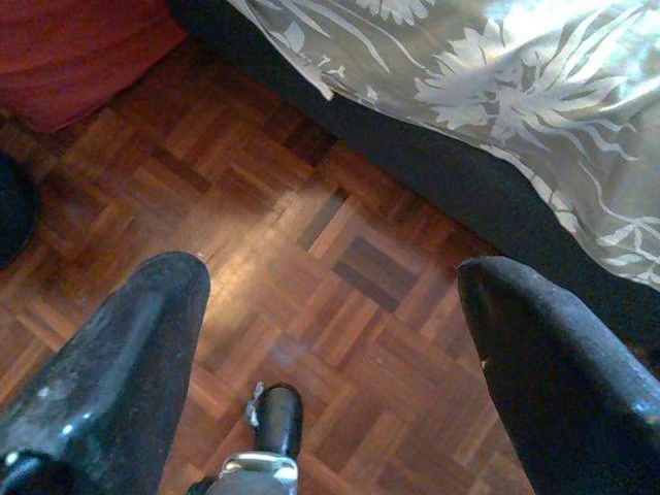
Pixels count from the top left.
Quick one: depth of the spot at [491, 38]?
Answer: 32.9 cm.
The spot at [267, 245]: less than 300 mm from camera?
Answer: No.
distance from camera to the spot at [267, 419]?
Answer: 62.2 cm.
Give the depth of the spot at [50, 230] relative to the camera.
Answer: 71.2 cm.
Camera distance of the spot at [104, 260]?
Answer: 70.2 cm.
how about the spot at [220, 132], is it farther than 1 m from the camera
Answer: No.
